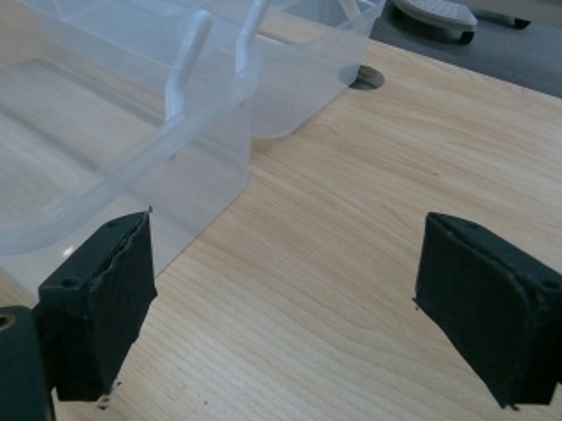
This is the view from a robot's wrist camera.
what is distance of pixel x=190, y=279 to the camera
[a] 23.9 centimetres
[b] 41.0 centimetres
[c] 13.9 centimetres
[a]
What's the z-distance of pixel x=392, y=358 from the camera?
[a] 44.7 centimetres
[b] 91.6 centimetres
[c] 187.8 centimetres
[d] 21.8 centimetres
[d]
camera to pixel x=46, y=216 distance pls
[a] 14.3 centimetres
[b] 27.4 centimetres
[a]
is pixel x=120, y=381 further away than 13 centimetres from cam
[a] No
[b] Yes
[b]
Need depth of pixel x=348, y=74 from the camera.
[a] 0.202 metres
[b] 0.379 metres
[b]
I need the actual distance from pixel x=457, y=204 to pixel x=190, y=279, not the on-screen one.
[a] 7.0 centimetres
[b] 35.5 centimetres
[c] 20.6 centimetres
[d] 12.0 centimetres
[c]
